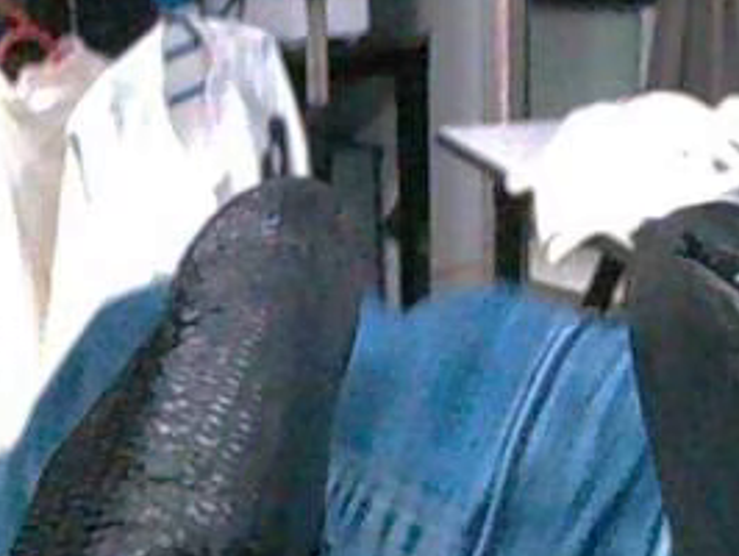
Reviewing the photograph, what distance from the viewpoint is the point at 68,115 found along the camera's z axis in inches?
43.76

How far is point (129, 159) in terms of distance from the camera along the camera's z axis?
110.7cm

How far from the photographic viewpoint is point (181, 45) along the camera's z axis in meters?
1.161

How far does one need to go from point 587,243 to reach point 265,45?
544mm

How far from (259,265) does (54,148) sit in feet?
3.525

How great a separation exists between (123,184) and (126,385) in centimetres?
106.1

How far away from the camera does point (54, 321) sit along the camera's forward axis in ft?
3.628

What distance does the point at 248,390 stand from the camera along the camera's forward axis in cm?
6.8

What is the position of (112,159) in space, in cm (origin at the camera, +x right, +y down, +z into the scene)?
(-24.7, -11.4, 109.3)

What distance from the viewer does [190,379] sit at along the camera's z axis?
0.068 meters

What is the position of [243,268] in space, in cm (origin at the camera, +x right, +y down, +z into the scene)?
(-0.9, -0.1, 7.8)

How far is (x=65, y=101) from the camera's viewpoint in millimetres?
1117

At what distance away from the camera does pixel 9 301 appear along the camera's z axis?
3.605 ft

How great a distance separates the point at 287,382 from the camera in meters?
0.070

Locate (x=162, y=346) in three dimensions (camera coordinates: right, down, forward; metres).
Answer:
(-0.013, 0.004, 0.072)
